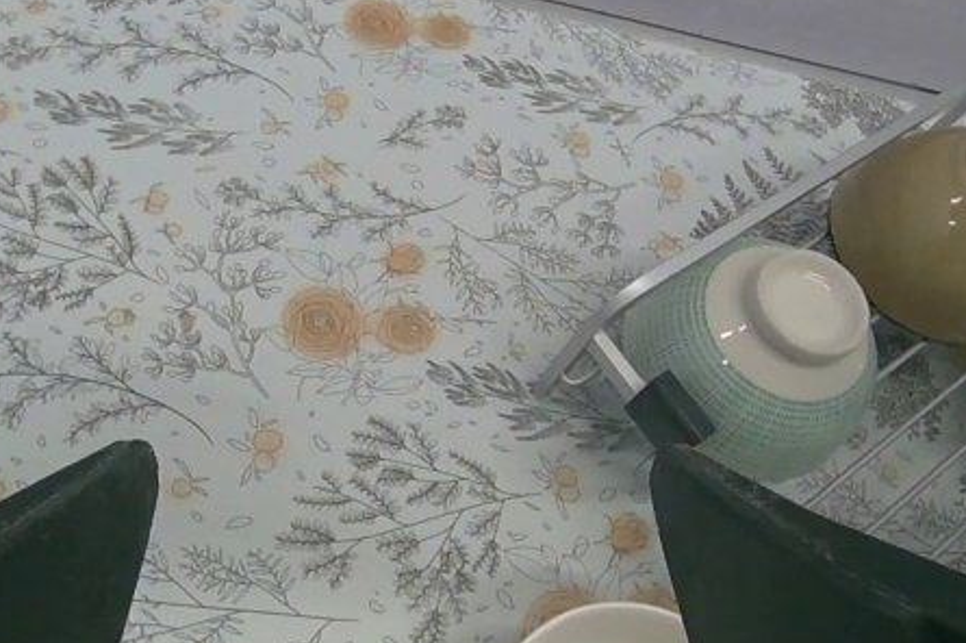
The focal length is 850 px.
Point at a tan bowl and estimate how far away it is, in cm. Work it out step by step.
Location: (951, 224)
Edge pixels: (952, 129), (952, 342)
Size in pixels = 342 - 129 = 213 px
True size ≈ 9.9 cm
Depth = focal length * true size / size in pixels = 850 * 9.9 / 213 = 39.5 cm
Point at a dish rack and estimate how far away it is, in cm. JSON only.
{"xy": [593, 344], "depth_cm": 35.2}
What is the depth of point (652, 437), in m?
0.343
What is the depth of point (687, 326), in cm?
34.4
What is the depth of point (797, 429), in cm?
33.7
